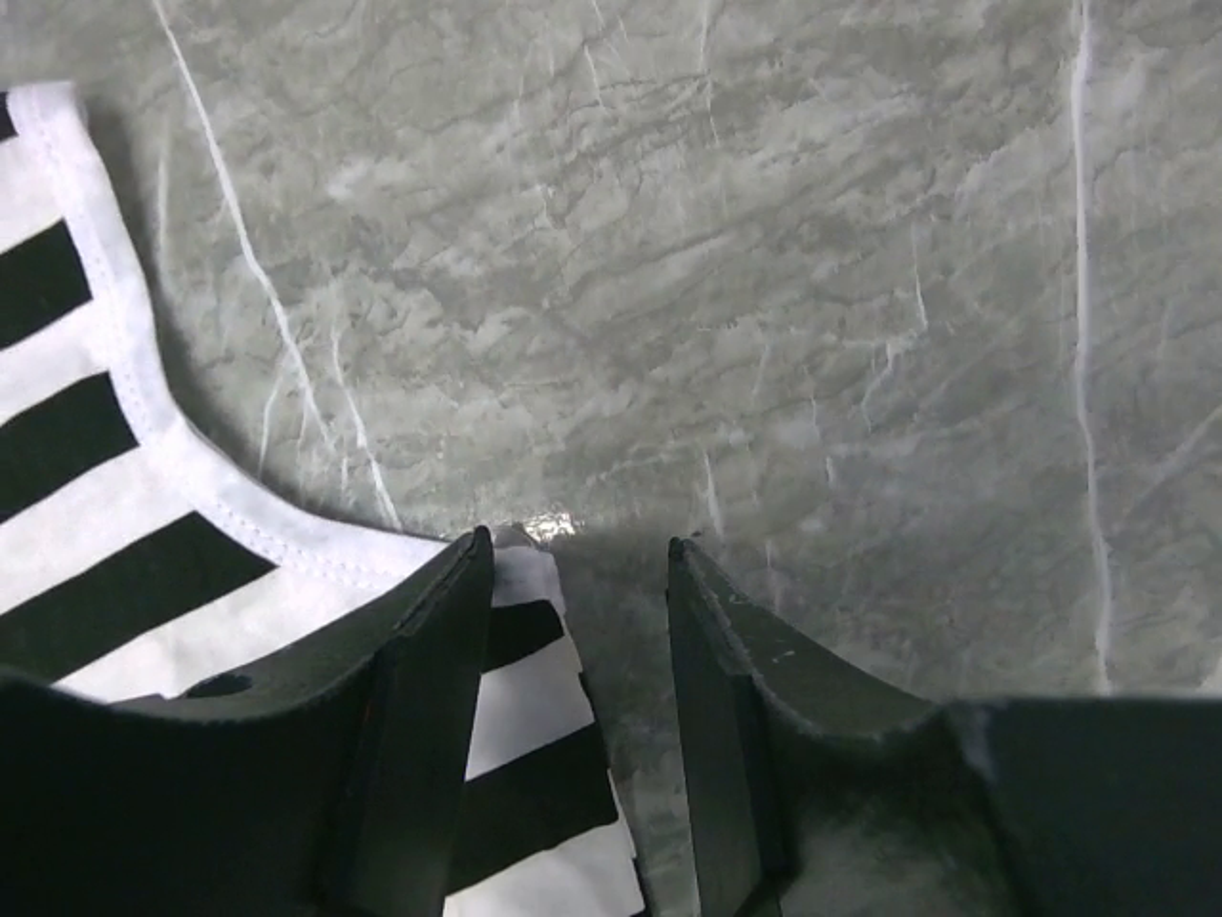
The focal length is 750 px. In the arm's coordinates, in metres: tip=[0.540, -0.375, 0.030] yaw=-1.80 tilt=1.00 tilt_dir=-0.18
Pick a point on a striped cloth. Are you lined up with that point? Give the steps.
Striped cloth: pixel (159, 572)
Going straight down, the gripper lands at: (582, 552)
Offset right in the image ≈ -0.094 m
Offset up in the image ≈ -0.007 m
Image right, in the arm's axes = (cos(yaw), sin(yaw)) = (cos(-1.80), sin(-1.80)) = (-0.227, -0.974)
Image up, in the arm's axes = (-sin(yaw), cos(yaw)) = (0.974, -0.227)
Move = offset right × image right + offset up × image up = -0.094 × (-0.227, -0.974) + (-0.007) × (0.974, -0.227) = (0.015, 0.093) m
New position = tip + move = (0.540, -0.375) + (0.015, 0.093) = (0.555, -0.282) m
Length of the move = √(0.015² + 0.093²) = 0.094 m
Lined up (within 0.02 m)? 0.094 ≥ 0.02, so no
